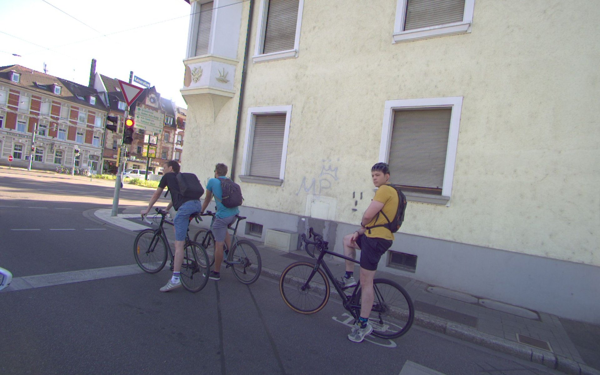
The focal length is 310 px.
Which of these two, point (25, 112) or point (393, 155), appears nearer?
point (393, 155)

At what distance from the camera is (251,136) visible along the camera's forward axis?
886 centimetres

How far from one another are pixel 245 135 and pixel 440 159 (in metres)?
5.25

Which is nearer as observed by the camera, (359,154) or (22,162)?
(359,154)

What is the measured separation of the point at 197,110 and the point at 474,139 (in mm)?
7902

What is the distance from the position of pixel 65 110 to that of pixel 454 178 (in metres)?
60.8

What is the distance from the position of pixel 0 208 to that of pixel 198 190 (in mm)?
8379

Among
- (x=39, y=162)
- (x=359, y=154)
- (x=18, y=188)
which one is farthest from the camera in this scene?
(x=39, y=162)

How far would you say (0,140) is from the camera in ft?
142

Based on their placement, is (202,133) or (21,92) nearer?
(202,133)

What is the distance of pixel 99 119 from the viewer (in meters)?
54.0

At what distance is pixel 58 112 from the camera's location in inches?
1915

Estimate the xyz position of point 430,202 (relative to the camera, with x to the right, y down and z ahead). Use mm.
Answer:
(2582, 123, 6176)

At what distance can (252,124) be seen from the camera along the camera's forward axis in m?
8.85

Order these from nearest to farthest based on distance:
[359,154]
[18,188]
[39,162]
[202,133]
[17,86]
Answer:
[359,154] → [202,133] → [18,188] → [17,86] → [39,162]

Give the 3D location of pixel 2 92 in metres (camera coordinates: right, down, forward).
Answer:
(-41.62, -13.85, 42.94)

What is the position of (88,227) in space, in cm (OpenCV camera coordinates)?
(-553, 79, 801)

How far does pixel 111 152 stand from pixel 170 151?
39.7 ft

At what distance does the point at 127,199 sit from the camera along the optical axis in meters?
16.9

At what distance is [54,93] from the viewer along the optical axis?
4807cm

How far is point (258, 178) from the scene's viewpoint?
8.40 m

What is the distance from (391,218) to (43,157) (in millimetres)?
60491

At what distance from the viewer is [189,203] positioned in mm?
4295
